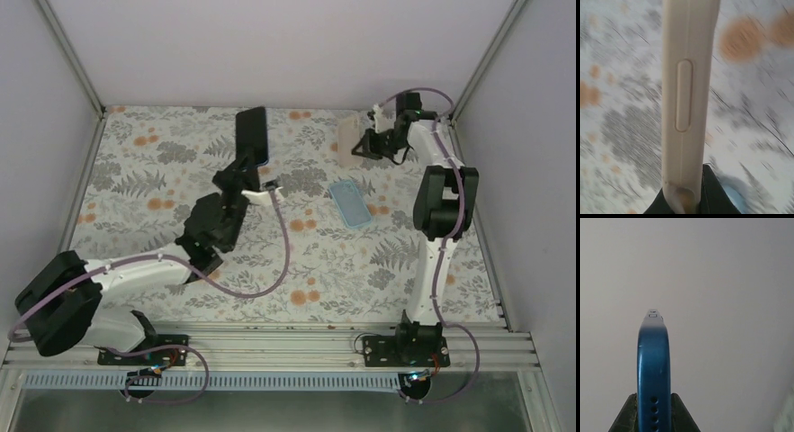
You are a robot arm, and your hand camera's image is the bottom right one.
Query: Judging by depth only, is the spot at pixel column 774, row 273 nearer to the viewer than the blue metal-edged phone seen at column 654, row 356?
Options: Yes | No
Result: No
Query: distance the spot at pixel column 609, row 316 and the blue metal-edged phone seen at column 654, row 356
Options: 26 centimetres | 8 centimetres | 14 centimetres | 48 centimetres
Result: 48 centimetres
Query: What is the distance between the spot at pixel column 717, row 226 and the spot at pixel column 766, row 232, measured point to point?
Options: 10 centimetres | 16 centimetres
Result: 10 centimetres
